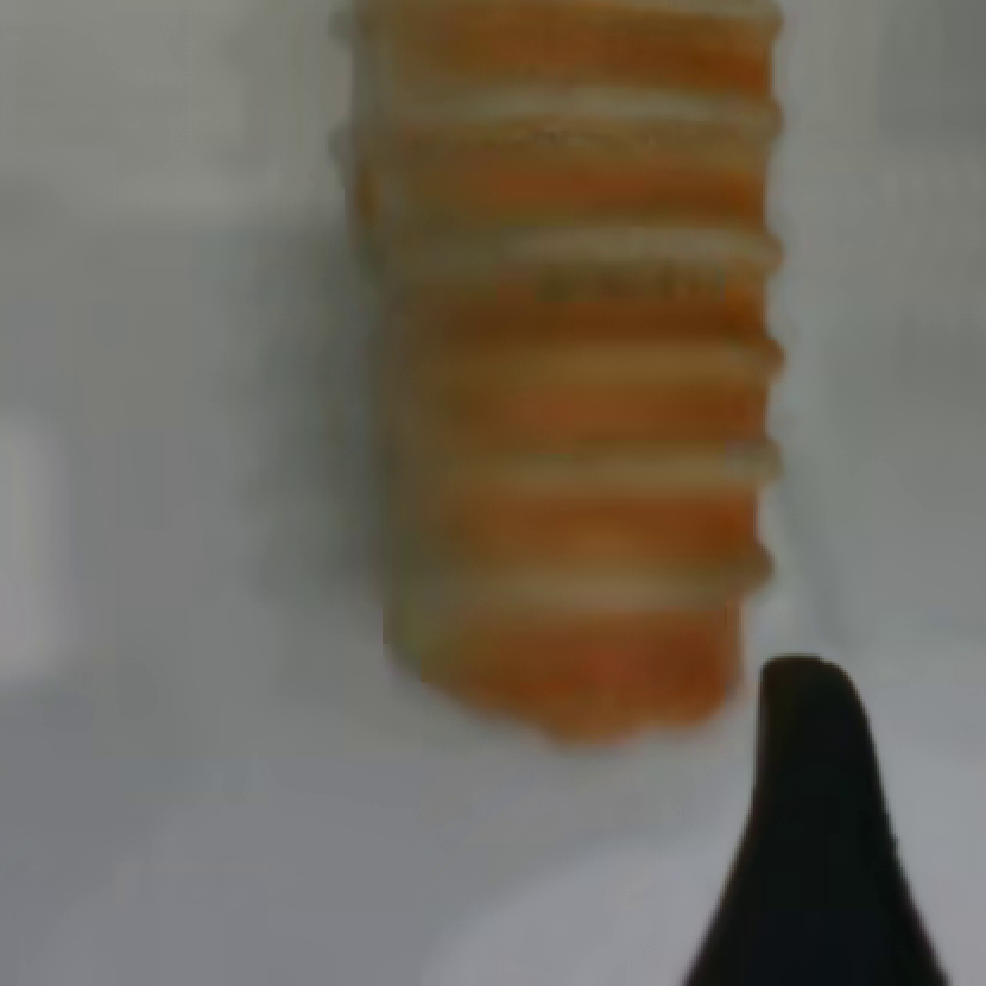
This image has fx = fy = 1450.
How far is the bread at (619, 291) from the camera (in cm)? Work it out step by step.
Actual span ≈ 6.1 cm
Opposite edges: (375, 293), (767, 290)
Apparent span = √((767 − 375)² + (293 − 290)²) = 392 px
Distance = focal length × actual span / apparent span = 1450 × 6.1 / 392 = 22.6 cm
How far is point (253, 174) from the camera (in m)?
0.234
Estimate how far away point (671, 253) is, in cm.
21.3
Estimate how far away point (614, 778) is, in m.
0.250
